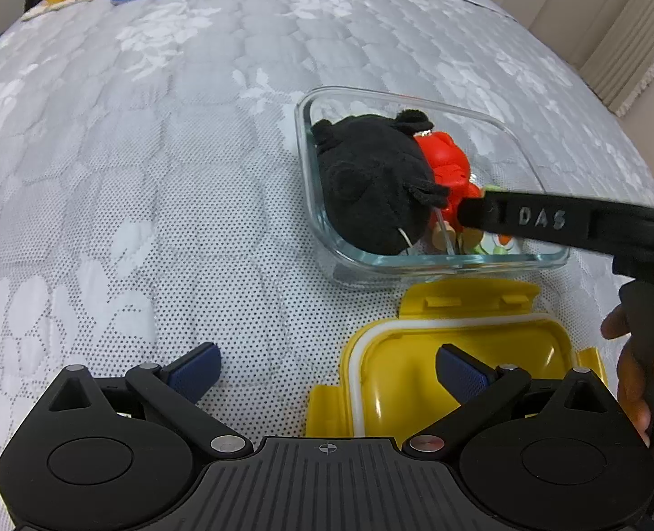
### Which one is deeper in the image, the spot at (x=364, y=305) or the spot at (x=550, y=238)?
spot at (x=364, y=305)

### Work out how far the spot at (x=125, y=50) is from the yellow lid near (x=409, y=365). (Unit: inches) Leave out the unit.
16.5

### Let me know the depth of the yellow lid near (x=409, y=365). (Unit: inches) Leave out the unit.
7.4

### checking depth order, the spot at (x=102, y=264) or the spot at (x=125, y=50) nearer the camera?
spot at (x=102, y=264)

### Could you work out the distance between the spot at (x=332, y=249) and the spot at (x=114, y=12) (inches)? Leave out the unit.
20.6

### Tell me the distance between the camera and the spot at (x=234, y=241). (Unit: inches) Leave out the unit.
8.0

